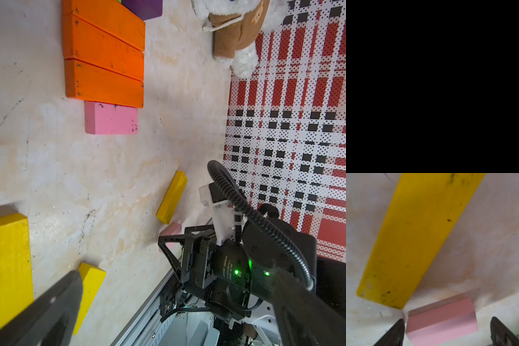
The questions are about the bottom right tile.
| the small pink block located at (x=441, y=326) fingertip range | 0.5 centimetres |
